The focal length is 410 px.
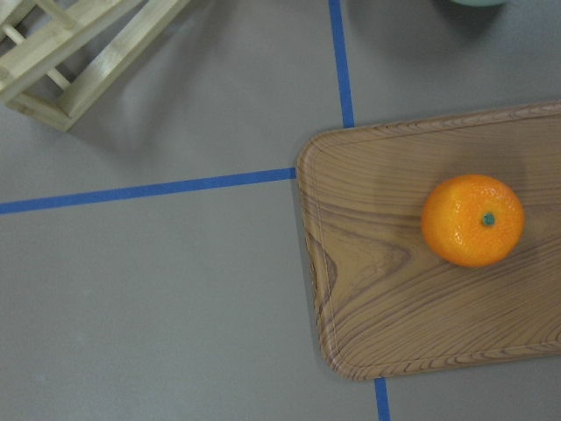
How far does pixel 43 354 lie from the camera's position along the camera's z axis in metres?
0.365

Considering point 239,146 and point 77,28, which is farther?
point 239,146

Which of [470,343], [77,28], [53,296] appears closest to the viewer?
[77,28]

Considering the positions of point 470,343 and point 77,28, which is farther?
point 470,343

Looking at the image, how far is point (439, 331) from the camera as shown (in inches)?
13.46

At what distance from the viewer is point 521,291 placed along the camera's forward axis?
340 mm

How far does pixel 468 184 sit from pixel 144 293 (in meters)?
0.285

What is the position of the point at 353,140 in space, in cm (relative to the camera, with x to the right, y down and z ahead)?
(6.2, -6.2, 34.8)

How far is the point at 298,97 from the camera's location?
0.365 meters

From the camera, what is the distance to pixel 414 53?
14.27 inches

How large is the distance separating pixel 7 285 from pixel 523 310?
452mm

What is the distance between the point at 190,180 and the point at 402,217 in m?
0.188

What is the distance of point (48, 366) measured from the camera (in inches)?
14.35

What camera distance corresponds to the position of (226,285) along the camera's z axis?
36.1cm

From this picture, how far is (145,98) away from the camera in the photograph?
36.9 centimetres

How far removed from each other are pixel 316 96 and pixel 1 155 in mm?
293

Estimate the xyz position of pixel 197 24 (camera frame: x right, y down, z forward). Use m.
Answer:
(-0.076, -0.171, 0.370)

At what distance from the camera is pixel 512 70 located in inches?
14.12

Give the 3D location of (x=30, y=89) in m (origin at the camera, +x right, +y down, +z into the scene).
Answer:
(-0.227, -0.112, 0.368)

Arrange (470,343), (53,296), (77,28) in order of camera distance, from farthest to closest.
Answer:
1. (53,296)
2. (470,343)
3. (77,28)

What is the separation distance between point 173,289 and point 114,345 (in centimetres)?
7.3

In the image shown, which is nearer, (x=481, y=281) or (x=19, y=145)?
(x=481, y=281)

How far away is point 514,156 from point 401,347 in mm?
188
